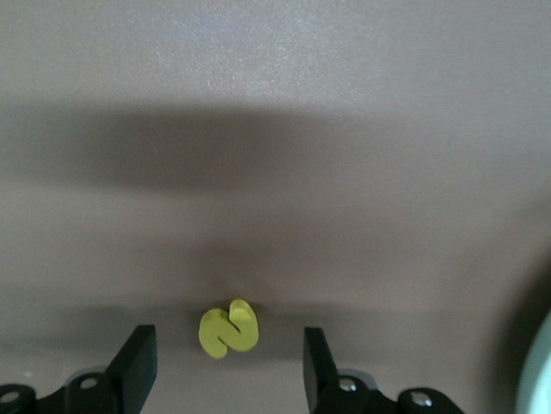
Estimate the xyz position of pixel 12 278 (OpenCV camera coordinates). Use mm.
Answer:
(-109, 30, 158)

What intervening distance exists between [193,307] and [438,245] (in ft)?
0.352

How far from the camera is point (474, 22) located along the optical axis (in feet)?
0.484

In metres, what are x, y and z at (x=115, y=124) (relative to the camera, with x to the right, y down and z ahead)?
(-0.061, -0.031, 0.147)

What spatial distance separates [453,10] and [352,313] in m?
0.126

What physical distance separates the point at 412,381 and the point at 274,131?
0.430ft

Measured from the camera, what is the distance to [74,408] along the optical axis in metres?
0.101

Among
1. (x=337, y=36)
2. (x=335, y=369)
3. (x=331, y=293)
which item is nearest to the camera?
(x=335, y=369)

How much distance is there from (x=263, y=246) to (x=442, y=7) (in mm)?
113

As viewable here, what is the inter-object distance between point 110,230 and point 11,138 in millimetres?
51

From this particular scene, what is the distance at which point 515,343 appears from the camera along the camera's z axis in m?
0.182

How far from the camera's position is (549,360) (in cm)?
15.4

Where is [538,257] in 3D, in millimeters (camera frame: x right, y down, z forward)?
(112, 22, 173)

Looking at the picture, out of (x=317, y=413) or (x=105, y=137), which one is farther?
(x=105, y=137)

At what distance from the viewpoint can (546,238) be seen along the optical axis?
0.171 meters

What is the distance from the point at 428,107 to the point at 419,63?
1.7 centimetres

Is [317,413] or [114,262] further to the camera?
[114,262]

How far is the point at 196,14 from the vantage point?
0.457 ft

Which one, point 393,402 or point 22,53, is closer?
point 393,402

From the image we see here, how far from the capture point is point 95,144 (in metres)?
0.148

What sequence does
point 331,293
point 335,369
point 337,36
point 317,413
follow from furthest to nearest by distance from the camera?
point 331,293, point 337,36, point 335,369, point 317,413

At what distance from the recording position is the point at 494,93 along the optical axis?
0.155 metres

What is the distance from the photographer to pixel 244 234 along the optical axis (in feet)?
0.529
